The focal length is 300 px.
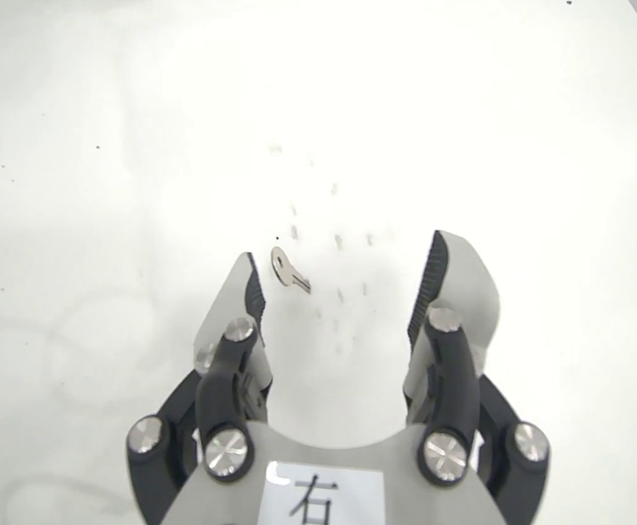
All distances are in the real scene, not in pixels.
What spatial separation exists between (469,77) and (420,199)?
9.4 centimetres

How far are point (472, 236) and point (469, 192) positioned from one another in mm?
26

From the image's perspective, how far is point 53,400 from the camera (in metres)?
0.143

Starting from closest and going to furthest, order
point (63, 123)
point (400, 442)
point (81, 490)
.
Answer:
point (400, 442), point (81, 490), point (63, 123)

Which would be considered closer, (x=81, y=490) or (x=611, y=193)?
(x=81, y=490)

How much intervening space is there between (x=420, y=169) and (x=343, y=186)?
0.154 feet

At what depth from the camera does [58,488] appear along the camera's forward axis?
0.137 meters

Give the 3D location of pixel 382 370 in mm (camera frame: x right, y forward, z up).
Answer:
(34, 154, -56)

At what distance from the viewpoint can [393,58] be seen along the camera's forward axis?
7.11 inches

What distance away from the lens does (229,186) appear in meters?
0.161

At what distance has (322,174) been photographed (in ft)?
0.544

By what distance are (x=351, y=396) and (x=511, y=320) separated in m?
0.099

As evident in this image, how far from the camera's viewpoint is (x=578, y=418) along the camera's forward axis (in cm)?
15.9

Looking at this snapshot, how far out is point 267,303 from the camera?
15.4 centimetres

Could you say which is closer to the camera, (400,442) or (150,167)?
(400,442)

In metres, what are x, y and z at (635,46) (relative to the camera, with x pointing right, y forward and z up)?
(0.254, 0.203, 0.173)

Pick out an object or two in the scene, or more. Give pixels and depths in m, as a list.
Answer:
- small silver key [290, 275]: 0.157 m

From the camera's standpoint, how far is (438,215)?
16.8 cm
